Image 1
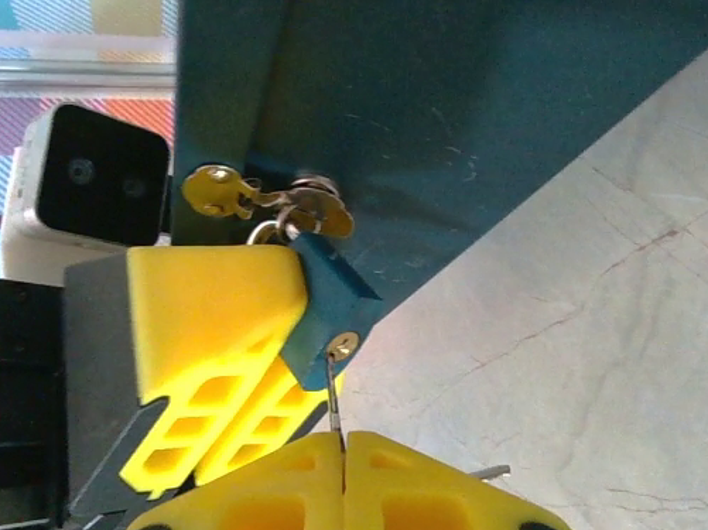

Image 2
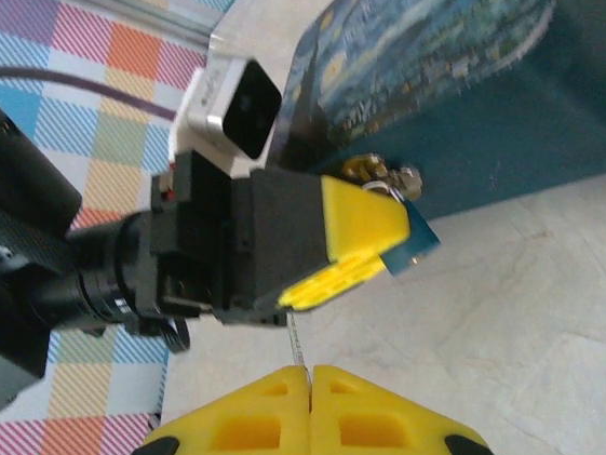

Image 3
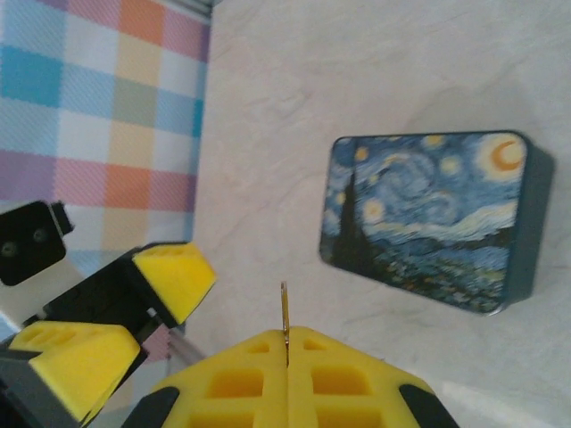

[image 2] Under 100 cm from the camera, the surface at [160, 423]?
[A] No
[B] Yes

B

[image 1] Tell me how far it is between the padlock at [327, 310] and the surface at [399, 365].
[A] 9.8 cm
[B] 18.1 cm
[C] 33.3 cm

B

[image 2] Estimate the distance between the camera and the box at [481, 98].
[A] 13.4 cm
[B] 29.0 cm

A

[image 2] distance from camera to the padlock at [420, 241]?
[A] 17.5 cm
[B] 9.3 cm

A

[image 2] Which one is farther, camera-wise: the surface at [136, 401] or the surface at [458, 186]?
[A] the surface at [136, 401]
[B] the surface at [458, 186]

A

